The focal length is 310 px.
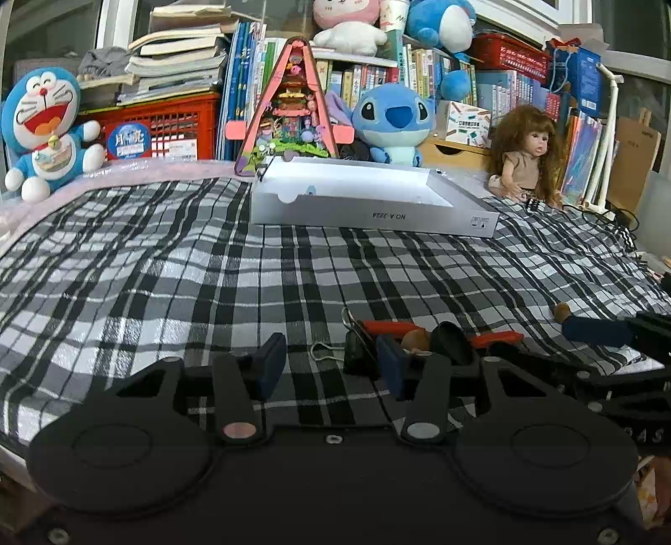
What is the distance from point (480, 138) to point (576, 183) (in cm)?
35.9

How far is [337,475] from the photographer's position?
4.7cm

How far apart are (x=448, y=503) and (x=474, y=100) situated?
0.83 meters

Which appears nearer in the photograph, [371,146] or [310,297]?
[310,297]

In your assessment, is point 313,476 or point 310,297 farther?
point 310,297

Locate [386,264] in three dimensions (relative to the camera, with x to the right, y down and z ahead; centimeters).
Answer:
(4.7, 0.0, 27.5)

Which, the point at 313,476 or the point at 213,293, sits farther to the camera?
the point at 213,293

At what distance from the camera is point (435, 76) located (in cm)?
62.0

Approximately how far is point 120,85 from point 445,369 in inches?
27.10

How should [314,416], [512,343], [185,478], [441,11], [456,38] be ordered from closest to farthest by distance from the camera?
[185,478] → [314,416] → [512,343] → [441,11] → [456,38]

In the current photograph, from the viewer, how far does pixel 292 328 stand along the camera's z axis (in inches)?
7.70

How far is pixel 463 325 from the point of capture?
21.5 centimetres

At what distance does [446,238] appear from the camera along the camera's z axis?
1.137 feet

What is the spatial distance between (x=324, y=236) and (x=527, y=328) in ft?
0.70

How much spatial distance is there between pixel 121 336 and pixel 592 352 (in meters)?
0.36

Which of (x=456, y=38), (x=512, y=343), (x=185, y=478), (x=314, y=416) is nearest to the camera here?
(x=185, y=478)

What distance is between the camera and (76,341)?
0.488 feet

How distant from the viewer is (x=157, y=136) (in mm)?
518

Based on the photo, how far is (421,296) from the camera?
0.795 ft

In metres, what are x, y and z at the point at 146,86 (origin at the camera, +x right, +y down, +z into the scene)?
(-0.362, -0.343, 0.453)

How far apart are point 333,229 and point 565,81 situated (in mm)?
874

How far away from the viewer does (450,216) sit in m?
0.35

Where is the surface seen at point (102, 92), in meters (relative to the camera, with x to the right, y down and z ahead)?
(-0.462, -0.342, 0.425)
